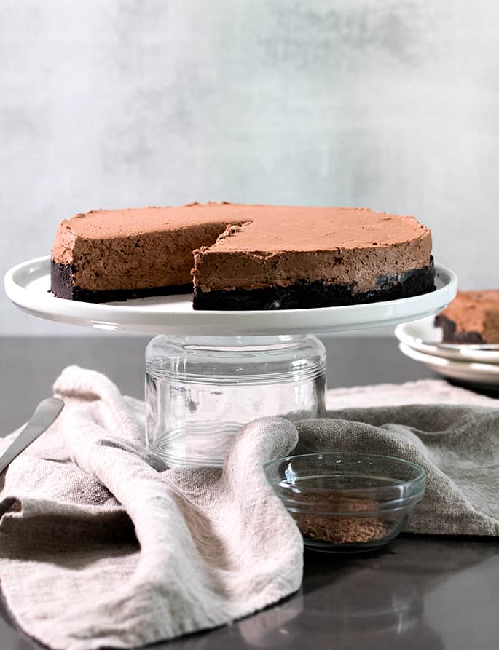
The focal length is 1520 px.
1. In this picture, how far from the camera is the glass jar? Reply in plain English.
Looking through the camera, the glass jar is about 98.8 cm away.
2. If I'm looking through this camera, how far away is the white cake stand at <215, 322>? Reply in plain English.
The distance from the camera to the white cake stand at <215, 322> is 89.3 cm.
3. Need to know how long the glass jar is before moving on. Reply in plain English.
From one end to the other, the glass jar is roughly 12.2 cm.
